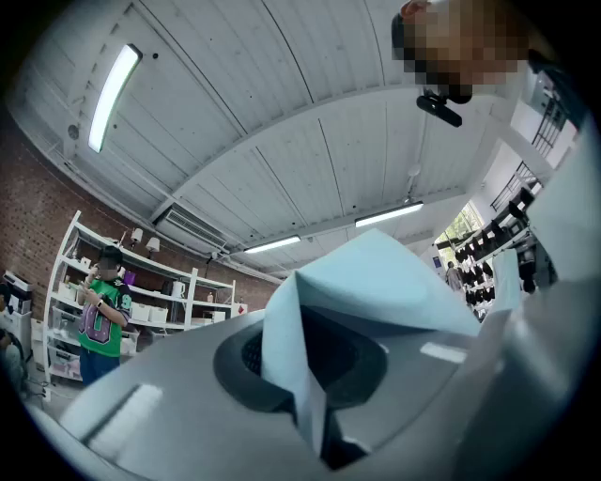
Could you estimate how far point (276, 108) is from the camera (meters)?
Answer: 1.074 meters.
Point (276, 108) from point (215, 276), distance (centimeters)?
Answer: About 372.3 centimeters apart.
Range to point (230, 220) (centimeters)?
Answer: Around 253.3 centimeters.
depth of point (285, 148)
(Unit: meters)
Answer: Maybe 1.485 meters.
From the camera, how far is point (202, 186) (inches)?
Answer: Point (202, 186) sits about 70.1 inches away.
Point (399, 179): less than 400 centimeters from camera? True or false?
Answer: True.
